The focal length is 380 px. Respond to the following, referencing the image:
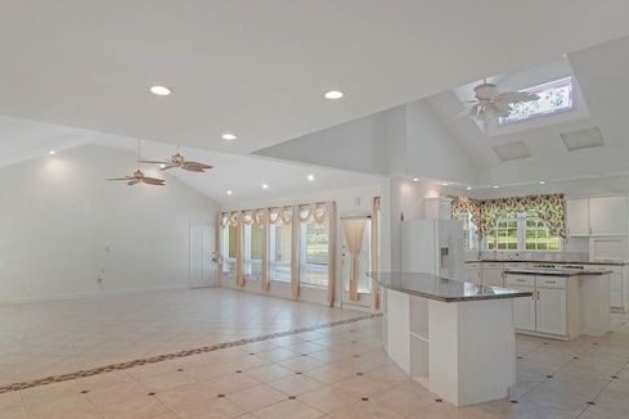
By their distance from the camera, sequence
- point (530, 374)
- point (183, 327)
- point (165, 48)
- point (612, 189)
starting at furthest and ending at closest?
1. point (612, 189)
2. point (183, 327)
3. point (530, 374)
4. point (165, 48)

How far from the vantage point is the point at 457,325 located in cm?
330

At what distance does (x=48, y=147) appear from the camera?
314 inches

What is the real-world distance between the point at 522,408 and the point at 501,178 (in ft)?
21.3

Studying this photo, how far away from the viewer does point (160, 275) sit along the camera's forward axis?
36.1 feet

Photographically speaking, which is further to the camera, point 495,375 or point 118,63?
point 495,375

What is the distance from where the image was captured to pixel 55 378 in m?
3.87

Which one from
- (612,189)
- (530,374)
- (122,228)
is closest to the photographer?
(530,374)

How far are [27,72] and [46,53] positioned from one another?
428 millimetres

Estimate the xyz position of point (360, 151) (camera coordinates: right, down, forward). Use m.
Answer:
(0.81, -1.02, 6.83)

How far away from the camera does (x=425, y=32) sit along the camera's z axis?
91.6 inches

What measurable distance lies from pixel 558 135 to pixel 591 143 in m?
0.67

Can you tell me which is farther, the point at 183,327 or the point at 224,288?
the point at 224,288

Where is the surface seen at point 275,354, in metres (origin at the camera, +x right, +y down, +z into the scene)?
(-0.51, 1.90, 4.78)

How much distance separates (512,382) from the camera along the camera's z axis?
11.6 feet

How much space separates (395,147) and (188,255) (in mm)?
7509

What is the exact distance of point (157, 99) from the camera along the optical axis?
3.29 metres

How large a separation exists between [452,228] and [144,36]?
6241 mm

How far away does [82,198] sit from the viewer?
9.80 meters

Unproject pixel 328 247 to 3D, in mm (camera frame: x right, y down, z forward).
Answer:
(312, 904, 8725)

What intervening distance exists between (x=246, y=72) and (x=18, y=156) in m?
7.58

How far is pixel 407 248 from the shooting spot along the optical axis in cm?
717
